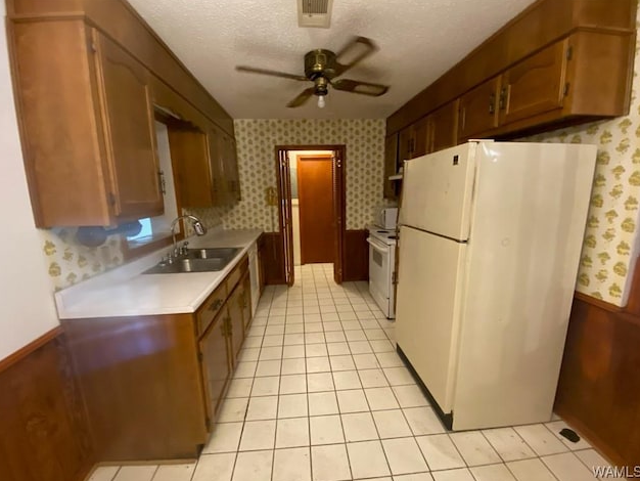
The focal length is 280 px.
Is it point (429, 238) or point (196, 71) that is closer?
point (429, 238)

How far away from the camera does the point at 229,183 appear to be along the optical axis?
3324 mm

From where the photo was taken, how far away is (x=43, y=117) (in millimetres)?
1144

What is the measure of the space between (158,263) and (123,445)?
46.0 inches

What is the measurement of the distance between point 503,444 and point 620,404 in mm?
602

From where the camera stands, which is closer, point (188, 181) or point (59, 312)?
point (59, 312)

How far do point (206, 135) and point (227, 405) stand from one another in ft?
7.20

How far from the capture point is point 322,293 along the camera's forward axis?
12.9 feet

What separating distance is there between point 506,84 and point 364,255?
9.23 feet

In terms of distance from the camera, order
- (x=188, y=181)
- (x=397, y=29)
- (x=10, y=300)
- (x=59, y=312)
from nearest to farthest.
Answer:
1. (x=10, y=300)
2. (x=59, y=312)
3. (x=397, y=29)
4. (x=188, y=181)

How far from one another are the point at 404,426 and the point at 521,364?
77 cm

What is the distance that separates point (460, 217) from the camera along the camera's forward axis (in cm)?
146

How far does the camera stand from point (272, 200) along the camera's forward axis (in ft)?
12.9

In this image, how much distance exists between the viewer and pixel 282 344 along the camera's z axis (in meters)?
2.66

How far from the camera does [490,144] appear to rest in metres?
1.37

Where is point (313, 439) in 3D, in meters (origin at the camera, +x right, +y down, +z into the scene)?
(-0.04, 1.15, 1.65)

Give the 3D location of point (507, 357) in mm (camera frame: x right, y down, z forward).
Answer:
(1060, 663, 1616)

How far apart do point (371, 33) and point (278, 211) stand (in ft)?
8.55

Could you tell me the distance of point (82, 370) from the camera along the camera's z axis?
4.54 feet

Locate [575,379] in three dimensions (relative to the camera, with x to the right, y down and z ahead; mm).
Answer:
(1513, 823, 1699)

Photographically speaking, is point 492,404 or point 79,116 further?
point 492,404

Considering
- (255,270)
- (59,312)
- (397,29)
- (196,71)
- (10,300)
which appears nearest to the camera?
(10,300)

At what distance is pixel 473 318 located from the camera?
1545 millimetres
